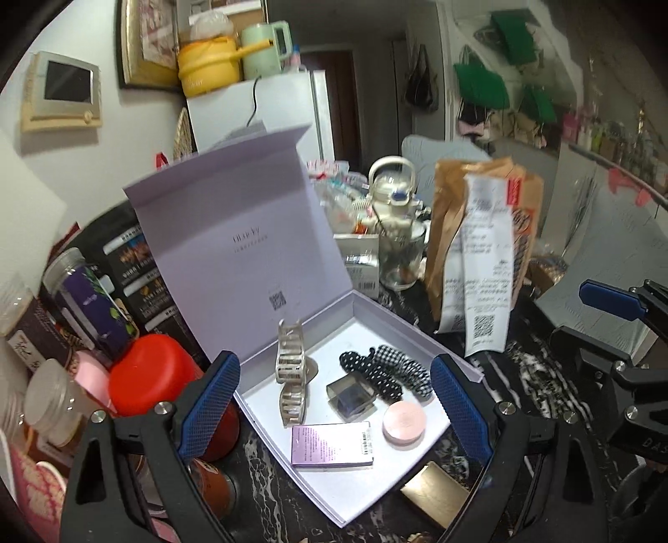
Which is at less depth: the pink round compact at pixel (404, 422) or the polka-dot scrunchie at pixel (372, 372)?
the pink round compact

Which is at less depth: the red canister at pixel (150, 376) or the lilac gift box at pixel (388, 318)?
the red canister

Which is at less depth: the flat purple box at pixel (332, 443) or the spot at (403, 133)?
the flat purple box at pixel (332, 443)

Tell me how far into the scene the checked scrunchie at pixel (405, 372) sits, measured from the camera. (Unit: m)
0.295 metres

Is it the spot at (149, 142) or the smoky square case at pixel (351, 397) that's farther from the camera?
the spot at (149, 142)

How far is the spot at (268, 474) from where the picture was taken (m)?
0.231 metres

